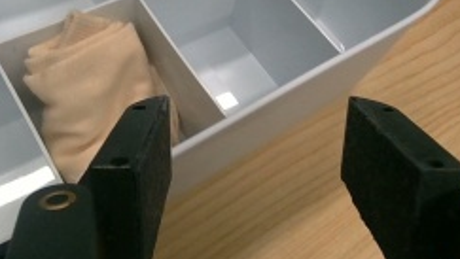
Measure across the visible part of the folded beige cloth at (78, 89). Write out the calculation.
Actual size ≈ 5.4 cm
Edge pixels: (42, 125), (137, 33)
Apparent size = √((137 - 42)² + (125 - 33)²) = 132 px
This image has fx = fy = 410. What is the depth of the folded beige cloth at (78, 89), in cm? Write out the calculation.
Distance from the camera = focal length · actual size / apparent size = 410 · 5.4 / 132 = 16.8 cm
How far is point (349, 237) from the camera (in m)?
0.196
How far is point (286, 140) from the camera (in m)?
0.217
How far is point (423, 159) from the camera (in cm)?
7.2
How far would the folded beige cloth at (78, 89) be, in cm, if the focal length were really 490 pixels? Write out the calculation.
Distance from the camera = focal length · actual size / apparent size = 490 · 5.4 / 132 = 20.0 cm
